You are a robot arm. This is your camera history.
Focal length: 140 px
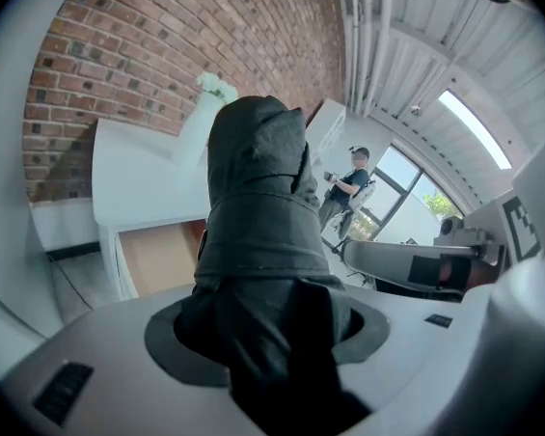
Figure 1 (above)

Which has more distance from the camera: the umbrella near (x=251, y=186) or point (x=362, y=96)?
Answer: point (x=362, y=96)
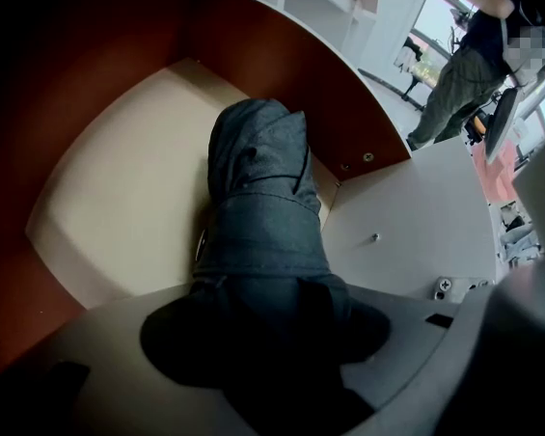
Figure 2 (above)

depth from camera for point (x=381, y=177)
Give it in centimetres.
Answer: 14.2
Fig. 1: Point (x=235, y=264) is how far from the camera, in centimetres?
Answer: 8.4
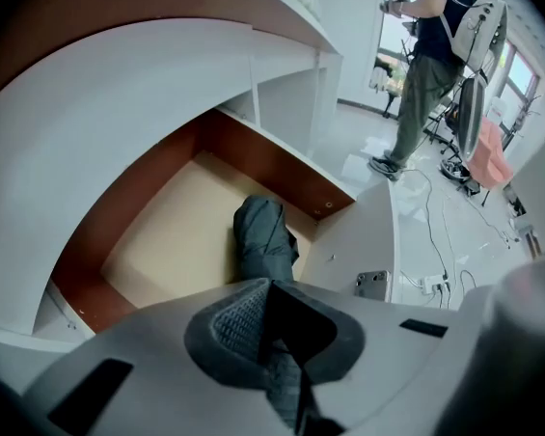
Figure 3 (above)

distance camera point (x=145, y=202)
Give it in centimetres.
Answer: 17.7
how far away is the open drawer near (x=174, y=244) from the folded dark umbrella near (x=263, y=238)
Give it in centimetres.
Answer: 13.4
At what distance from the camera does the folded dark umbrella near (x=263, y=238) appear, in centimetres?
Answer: 15.3
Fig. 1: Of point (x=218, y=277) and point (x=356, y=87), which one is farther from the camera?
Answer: point (x=356, y=87)
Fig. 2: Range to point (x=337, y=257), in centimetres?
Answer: 13.6
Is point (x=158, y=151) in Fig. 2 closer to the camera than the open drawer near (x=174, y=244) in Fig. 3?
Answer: yes
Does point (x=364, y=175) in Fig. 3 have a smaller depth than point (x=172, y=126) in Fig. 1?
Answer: no
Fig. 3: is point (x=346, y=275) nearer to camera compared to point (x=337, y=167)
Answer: yes
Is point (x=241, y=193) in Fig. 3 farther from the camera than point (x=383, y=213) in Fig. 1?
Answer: no
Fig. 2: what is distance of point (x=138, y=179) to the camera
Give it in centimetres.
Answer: 9.5
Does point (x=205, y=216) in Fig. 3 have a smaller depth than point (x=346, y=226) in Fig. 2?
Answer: no
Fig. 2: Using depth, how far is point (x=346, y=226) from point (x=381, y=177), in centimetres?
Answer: 7.2
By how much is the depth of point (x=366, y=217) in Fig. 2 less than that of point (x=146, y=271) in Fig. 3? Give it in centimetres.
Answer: 2.4
